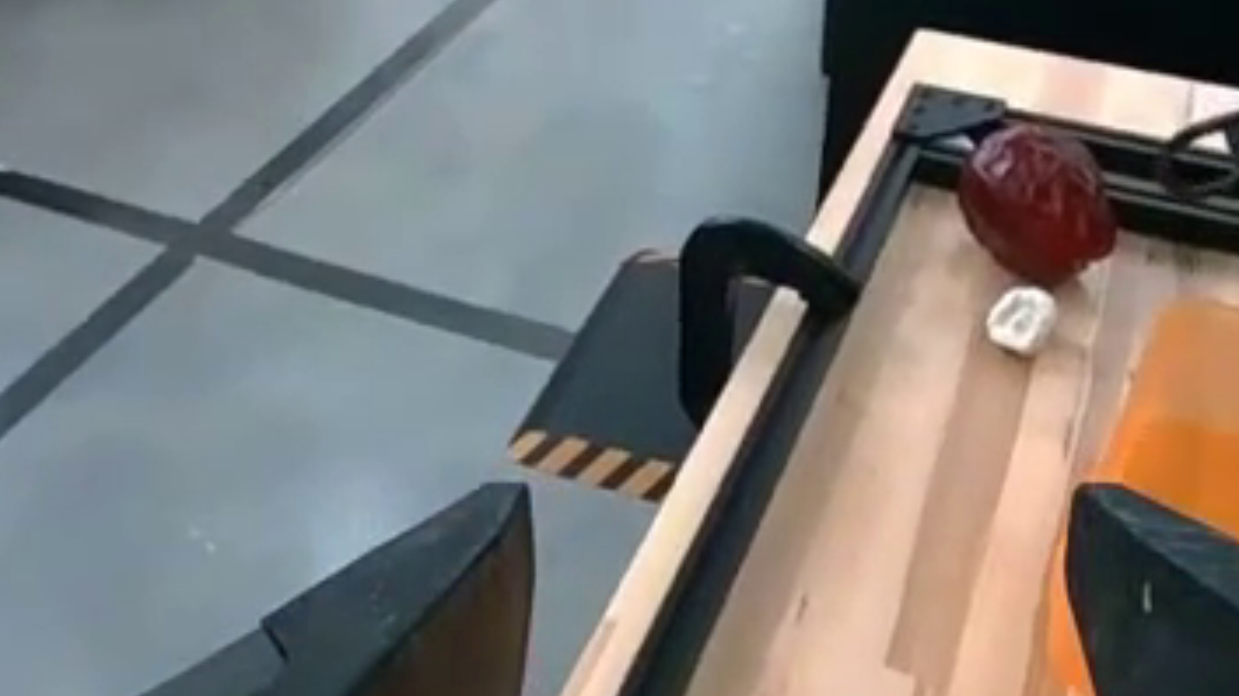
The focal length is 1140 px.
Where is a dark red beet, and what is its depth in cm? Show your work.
Pixel: (1034, 197)
Endpoints: (993, 133), (1079, 270)
Size in pixels = √((1079 - 993)² + (270 - 133)²) = 162 px
True size ≈ 8.5 cm
Depth = focal length × true size / size in pixels = 1140 × 8.5 / 162 = 59.8 cm
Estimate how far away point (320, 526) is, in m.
1.56
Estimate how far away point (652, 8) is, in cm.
262.3
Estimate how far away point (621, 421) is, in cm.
170.4
